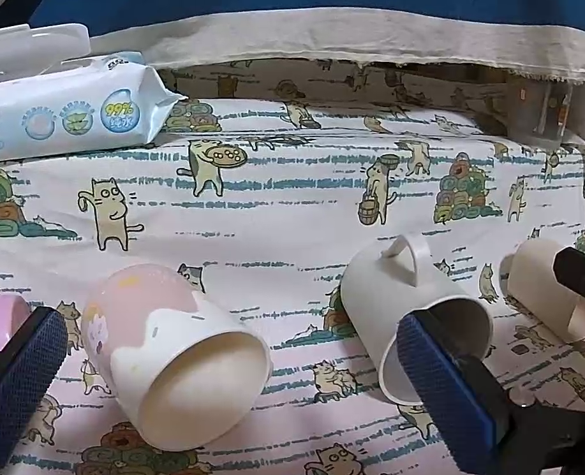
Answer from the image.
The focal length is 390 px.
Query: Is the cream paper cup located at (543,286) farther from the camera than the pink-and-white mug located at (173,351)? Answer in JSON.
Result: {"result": true}
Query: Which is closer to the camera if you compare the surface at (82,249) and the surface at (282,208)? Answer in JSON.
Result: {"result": "surface at (82,249)"}
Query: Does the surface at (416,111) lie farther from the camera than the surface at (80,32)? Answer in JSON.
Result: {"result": true}
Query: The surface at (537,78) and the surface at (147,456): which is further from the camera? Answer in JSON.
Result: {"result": "surface at (537,78)"}
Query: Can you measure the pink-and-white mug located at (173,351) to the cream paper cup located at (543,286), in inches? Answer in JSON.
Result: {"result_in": 13.4}
